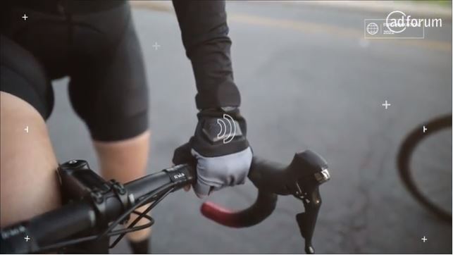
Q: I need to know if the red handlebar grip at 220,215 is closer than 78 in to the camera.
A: Yes.
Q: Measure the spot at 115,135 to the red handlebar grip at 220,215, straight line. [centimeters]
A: Around 36.6 cm.
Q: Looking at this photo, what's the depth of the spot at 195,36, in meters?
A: Around 1.139 m.
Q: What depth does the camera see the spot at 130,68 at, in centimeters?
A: Around 145.4 cm.
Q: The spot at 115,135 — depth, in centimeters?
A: Around 151.1 cm.
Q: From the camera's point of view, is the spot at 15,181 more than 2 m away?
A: No.
